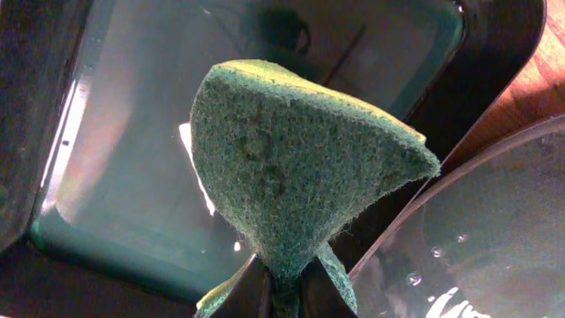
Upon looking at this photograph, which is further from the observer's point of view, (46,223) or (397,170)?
(46,223)

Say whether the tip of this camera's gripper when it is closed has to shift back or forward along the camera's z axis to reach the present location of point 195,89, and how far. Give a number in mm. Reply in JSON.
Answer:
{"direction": "forward", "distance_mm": 59}

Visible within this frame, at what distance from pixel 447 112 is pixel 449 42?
3.9 cm

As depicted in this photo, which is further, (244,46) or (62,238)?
(62,238)

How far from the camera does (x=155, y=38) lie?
14.3 centimetres

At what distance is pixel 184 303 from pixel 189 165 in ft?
0.378

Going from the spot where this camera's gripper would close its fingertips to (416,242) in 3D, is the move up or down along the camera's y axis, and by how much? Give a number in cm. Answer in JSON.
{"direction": "down", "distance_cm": 2.6}

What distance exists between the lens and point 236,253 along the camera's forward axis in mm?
203

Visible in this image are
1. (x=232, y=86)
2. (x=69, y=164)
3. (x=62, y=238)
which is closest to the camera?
(x=232, y=86)

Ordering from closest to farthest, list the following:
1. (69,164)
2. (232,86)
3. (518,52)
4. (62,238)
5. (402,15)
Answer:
(232,86), (518,52), (402,15), (69,164), (62,238)

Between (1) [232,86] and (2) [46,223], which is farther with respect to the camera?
(2) [46,223]

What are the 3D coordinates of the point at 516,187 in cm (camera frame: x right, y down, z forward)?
(15.7, 1.9, 19.2)

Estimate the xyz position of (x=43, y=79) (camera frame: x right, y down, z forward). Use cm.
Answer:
(-11.2, -3.7, 13.2)

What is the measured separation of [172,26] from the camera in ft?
0.463

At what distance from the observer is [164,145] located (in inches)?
6.54

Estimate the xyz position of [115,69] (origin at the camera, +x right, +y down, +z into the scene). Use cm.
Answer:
(-8.8, -4.7, 14.7)

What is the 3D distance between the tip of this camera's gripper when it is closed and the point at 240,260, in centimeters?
12.1

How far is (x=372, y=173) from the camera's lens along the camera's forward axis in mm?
70

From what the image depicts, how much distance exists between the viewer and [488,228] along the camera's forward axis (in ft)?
0.674

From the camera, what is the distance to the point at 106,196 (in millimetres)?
178

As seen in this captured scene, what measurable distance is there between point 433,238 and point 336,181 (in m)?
0.174

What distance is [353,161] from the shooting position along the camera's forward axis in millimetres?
68

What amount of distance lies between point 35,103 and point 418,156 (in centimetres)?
16.7

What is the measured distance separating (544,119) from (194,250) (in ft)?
0.788

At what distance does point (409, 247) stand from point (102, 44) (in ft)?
0.750

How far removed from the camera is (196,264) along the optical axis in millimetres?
205

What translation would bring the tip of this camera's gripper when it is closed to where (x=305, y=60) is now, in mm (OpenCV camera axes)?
(12, -86, 56)
